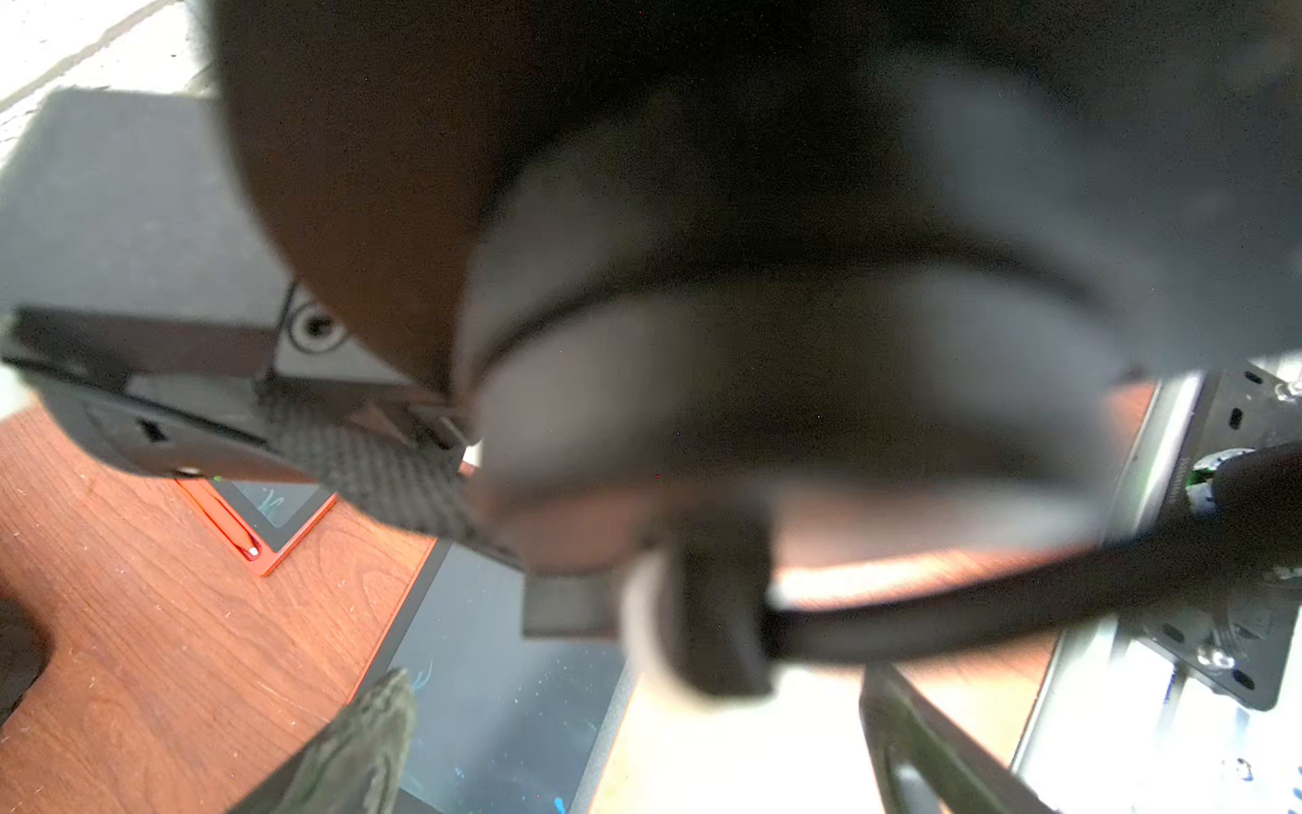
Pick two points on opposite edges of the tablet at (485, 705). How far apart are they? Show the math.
Actual span ~ 13.8 cm
Endpoints: (375, 654), (605, 761)
Span in the image = sqrt((605 - 375)**2 + (761 - 654)**2) = 254 px
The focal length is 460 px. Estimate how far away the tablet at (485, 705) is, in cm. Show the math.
Depth = focal length * actual span / span in the image = 460 * 13.8 / 254 = 25.0 cm
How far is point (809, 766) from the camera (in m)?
0.236
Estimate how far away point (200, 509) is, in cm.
27.8
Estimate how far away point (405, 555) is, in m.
0.270
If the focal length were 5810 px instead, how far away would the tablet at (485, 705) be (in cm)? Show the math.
Depth = focal length * actual span / span in the image = 5810 * 13.8 / 254 = 315.7 cm
